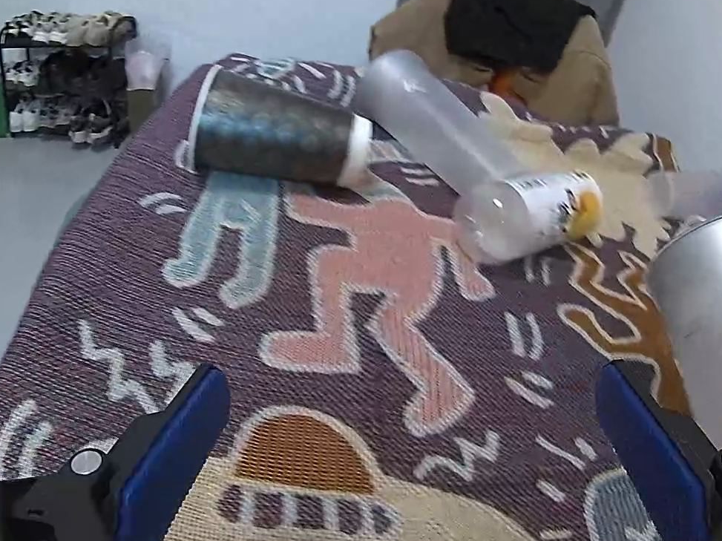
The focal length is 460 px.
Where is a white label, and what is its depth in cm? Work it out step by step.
Pixel: (564, 203)
Opposite edges: (549, 174), (566, 240)
Apparent span = √((566 - 549)² + (240 - 174)²) = 68 px
Physical span ≈ 5.5 cm
Distance = focal length · physical span / apparent span = 460 · 5.5 / 68 = 37.2 cm
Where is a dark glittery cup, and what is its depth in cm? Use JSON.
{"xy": [251, 126], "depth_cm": 31.6}
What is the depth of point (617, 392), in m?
0.099
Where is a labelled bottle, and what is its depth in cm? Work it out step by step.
Pixel: (506, 220)
Opposite edges: (519, 175), (538, 252)
Apparent span = √((538 - 519)² + (252 - 175)²) = 79 px
Physical span ≈ 6.0 cm
Distance = focal length · physical span / apparent span = 460 · 6.0 / 79 = 34.9 cm
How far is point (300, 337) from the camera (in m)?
0.258
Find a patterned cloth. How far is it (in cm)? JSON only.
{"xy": [411, 531], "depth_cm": 18.3}
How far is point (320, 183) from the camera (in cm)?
36.7
